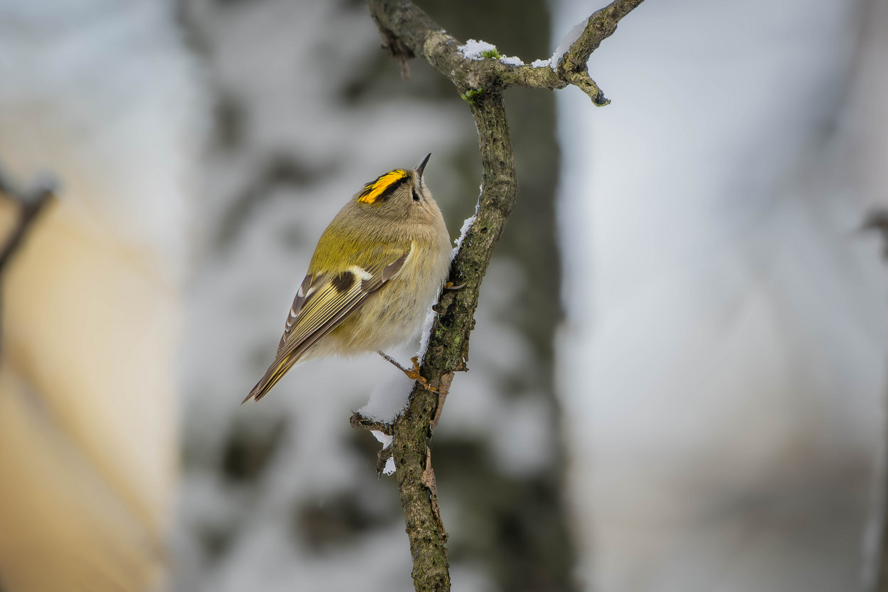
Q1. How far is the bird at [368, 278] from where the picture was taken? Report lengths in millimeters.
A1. The depth is 175 mm.

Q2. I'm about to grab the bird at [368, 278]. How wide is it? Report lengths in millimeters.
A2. roughly 35 mm

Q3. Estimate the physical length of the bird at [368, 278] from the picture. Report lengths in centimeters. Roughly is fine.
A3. Roughly 8 cm at its longest.

